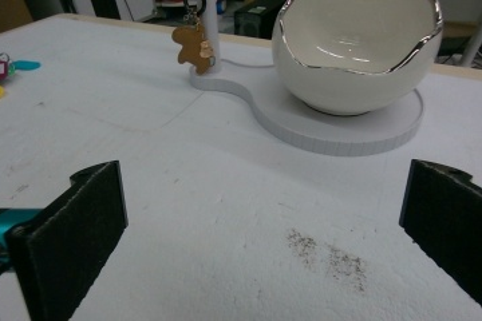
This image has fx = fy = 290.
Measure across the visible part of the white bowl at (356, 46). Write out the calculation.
Real size ≈ 12.2 cm
Opposite edges: (273, 57), (434, 57)
Size in pixels = 434 - 273 = 161 px
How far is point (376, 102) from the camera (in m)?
0.23
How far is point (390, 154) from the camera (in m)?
0.25
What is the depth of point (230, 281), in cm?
17.3
